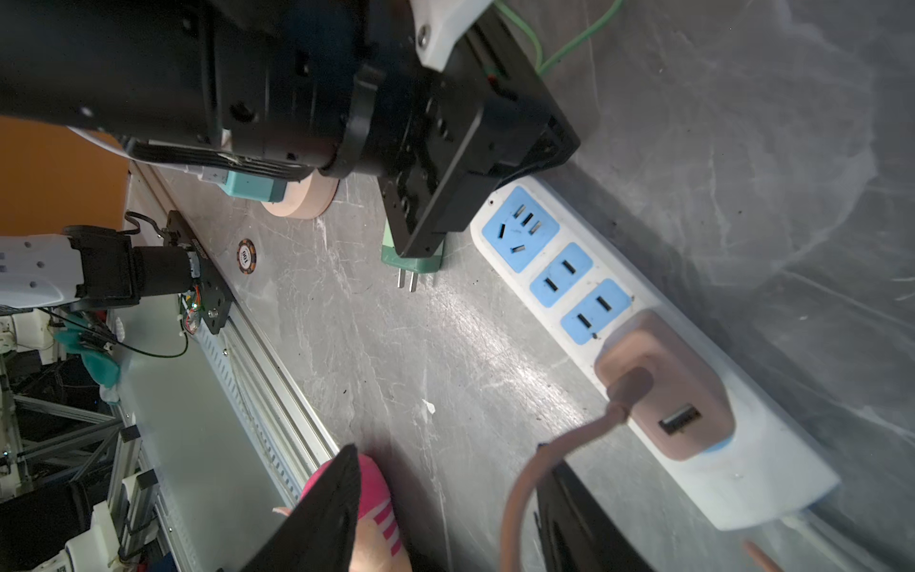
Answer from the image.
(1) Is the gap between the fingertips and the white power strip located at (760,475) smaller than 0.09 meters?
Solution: nope
